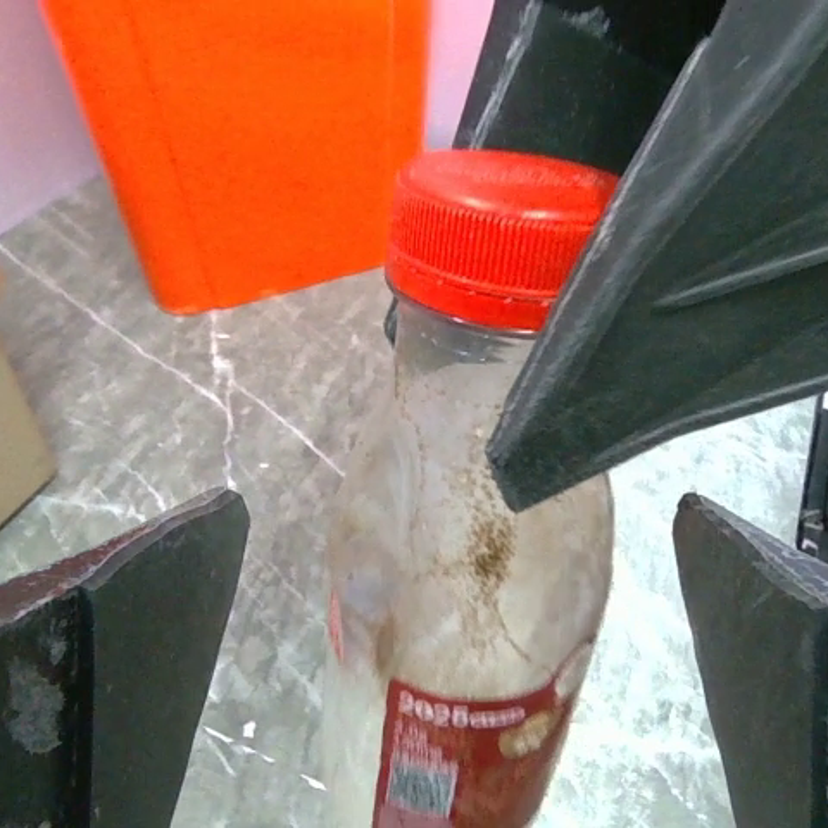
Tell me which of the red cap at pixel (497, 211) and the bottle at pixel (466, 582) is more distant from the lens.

bottle

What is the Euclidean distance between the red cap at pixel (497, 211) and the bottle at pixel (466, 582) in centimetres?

6.2

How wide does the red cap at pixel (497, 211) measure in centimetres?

2.9

